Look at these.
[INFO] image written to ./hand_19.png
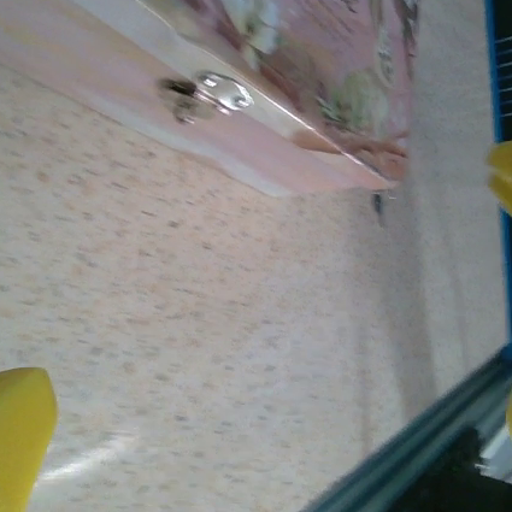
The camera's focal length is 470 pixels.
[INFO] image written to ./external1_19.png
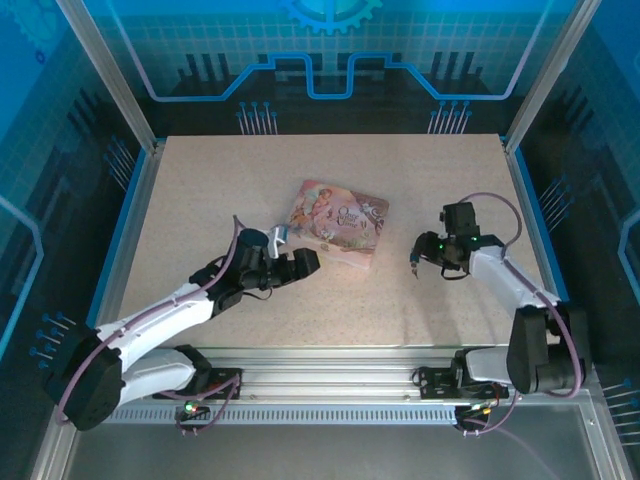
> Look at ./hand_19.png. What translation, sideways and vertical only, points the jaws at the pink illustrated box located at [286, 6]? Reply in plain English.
Getting the TCP in line with the pink illustrated box located at [286, 6] takes 0.1 cm right and 6.5 cm up.
